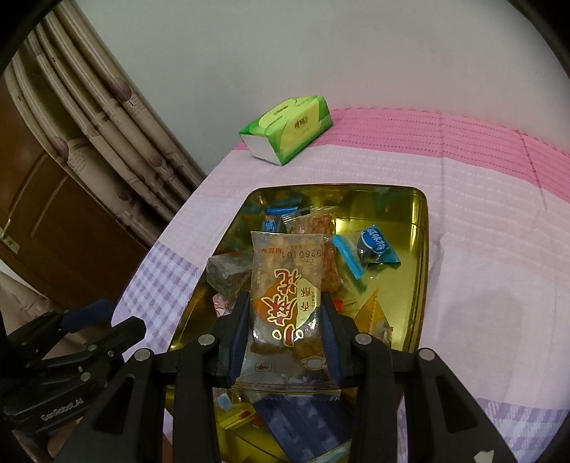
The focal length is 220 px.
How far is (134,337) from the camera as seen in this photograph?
0.116 metres

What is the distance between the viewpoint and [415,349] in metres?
0.092

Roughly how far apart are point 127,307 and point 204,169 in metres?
0.781

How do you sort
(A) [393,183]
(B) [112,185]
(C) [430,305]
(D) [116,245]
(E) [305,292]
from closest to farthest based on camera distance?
(E) [305,292] < (C) [430,305] < (A) [393,183] < (B) [112,185] < (D) [116,245]

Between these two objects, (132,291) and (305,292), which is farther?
(132,291)

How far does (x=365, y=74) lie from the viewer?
284 mm

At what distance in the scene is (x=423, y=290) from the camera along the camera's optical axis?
0.361 feet

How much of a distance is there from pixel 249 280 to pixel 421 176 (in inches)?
8.56

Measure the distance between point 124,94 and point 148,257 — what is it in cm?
75.3

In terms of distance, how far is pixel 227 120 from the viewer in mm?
575

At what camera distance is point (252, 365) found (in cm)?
9.6

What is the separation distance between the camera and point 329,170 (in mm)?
278

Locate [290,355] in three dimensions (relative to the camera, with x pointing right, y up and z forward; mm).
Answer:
(3, -54, 95)

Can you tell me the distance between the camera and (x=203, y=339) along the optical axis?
0.076 meters

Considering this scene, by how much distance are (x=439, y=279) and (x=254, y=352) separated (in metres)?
0.153

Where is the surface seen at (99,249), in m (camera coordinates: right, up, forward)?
(-0.818, -0.032, 0.719)

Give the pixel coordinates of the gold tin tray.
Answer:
(420, 228)

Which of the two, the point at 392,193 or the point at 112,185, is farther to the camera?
the point at 112,185
